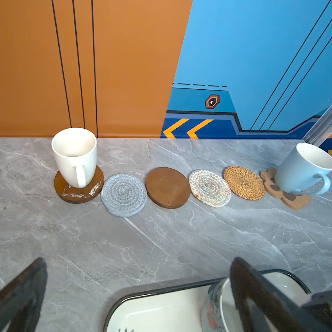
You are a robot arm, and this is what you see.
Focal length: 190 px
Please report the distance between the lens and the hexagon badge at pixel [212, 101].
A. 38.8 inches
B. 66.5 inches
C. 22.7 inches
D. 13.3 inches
C.
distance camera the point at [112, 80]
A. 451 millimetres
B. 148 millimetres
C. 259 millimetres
A.
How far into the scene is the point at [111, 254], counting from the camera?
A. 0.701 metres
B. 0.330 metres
B.
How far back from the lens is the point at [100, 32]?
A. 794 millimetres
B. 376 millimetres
B.
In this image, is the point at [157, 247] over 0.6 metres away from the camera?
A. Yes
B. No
B.
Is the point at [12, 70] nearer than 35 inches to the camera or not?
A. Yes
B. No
A.
